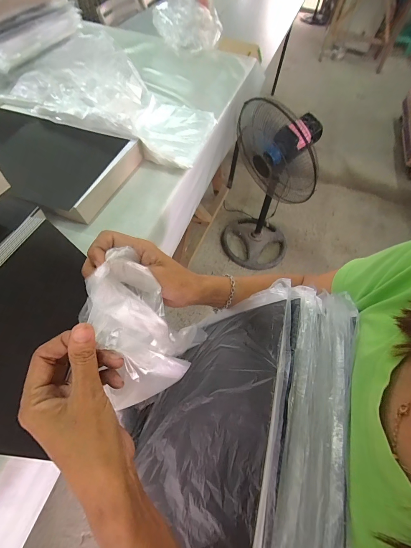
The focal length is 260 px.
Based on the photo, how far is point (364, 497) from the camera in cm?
18.2

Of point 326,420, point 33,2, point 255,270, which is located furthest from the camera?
point 255,270

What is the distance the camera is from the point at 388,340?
0.221 m

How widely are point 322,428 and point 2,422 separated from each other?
1.151 feet

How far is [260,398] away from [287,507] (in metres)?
0.079

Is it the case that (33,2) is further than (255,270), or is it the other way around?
(255,270)

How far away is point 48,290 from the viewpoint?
372 mm

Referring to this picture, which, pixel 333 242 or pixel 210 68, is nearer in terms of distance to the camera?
pixel 210 68

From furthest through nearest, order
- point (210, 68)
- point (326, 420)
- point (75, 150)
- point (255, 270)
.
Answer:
point (255, 270) > point (210, 68) > point (75, 150) > point (326, 420)

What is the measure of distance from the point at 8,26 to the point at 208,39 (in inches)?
24.37

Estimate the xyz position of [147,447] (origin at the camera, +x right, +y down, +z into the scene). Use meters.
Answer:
(-0.089, 0.265, 0.396)

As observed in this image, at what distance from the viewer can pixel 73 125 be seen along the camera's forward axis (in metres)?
0.624

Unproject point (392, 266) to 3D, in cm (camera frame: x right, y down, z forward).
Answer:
(18.8, -0.8, 26.0)

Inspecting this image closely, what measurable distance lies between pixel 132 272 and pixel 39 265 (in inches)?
7.39

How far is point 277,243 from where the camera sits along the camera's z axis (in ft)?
4.941

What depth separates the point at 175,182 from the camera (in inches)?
24.43

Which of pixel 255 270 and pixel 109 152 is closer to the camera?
pixel 109 152

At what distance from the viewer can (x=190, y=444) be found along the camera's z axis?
0.306m

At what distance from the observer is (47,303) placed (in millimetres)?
374

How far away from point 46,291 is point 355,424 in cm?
39.8

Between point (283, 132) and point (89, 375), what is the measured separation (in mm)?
915

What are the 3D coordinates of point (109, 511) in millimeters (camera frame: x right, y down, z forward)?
(-64, 158, 172)

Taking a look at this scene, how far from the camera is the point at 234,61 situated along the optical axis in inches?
37.93
